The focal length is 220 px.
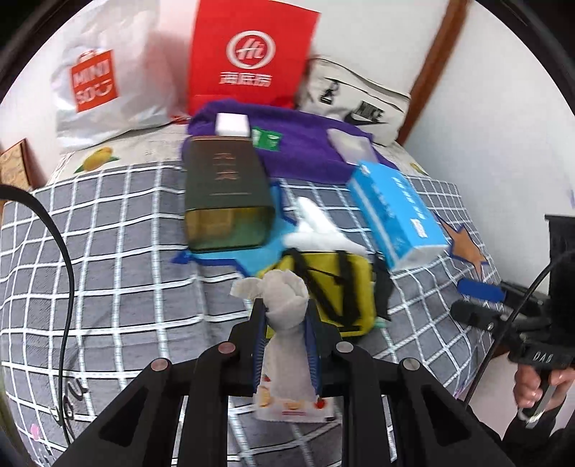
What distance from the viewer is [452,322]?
22.7 centimetres

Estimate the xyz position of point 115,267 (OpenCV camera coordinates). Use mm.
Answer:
(-164, 18, 169)

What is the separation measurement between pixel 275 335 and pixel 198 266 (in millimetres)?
113

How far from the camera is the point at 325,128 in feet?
1.42

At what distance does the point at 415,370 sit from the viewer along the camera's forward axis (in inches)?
2.37

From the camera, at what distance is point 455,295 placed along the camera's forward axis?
0.25 m

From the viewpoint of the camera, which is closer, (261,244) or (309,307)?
(309,307)

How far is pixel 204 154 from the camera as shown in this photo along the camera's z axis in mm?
199

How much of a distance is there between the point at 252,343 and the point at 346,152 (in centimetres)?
36.5

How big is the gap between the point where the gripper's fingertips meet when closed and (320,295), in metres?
0.06

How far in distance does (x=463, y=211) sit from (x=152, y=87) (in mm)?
762

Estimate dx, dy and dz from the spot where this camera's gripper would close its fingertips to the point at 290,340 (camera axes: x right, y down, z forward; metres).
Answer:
(0.004, 0.017, -0.013)

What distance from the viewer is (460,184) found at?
535 millimetres

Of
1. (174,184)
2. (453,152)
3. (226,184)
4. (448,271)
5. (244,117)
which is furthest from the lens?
(453,152)

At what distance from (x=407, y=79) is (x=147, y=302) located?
933 mm

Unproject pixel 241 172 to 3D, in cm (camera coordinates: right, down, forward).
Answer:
(-3.9, -7.1, 19.4)

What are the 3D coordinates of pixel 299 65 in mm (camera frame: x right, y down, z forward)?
(31, -368, 326)

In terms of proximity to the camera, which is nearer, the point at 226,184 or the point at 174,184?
the point at 226,184

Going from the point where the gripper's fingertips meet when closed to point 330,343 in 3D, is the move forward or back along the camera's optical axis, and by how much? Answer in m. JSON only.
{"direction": "back", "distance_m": 0.048}

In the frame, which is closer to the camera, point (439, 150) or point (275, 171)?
point (275, 171)

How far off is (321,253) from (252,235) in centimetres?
6.8

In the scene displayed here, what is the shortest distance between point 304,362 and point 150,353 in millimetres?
121

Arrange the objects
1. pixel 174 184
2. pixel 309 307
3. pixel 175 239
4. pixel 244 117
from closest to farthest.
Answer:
pixel 309 307, pixel 175 239, pixel 174 184, pixel 244 117

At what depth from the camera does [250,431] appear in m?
0.12

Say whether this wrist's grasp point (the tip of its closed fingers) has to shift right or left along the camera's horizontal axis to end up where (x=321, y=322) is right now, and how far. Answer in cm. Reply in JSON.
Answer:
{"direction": "right", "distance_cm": 1.8}

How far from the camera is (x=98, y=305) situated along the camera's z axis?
14.3cm

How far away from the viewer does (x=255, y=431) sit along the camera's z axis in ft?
0.40
